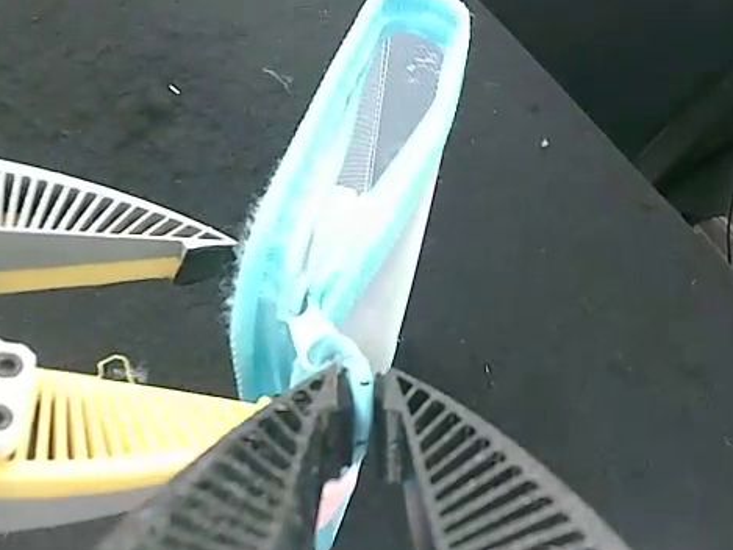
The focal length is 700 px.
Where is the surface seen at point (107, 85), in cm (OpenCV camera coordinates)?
(-14.2, -10.5, 40.5)

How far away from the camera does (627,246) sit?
43.6 centimetres

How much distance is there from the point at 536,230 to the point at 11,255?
308 mm

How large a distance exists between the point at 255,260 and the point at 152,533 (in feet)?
0.214

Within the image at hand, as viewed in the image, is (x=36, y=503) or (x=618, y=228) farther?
(x=618, y=228)

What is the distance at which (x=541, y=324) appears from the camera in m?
0.393

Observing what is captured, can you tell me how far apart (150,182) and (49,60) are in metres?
0.094

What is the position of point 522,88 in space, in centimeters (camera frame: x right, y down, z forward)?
(10.8, -12.9, 47.9)

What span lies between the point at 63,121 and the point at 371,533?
0.263 metres

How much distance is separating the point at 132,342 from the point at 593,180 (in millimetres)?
298

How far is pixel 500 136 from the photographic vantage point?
45.4cm

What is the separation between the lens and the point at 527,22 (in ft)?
2.264

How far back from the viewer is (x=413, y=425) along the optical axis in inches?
4.43

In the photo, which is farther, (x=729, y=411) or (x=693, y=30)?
(x=693, y=30)

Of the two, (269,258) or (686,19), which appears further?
(686,19)

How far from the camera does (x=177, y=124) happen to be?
15.88 inches

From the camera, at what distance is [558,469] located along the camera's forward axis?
1.162 ft

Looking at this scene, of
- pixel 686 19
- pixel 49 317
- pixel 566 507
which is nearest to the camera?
pixel 566 507

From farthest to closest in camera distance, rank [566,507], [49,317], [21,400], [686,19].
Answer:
[686,19]
[49,317]
[21,400]
[566,507]

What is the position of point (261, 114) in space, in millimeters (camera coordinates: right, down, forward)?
(-61, -94, 419)

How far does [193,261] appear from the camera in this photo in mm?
212

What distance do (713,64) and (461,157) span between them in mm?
319

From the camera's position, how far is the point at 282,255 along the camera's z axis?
145 mm
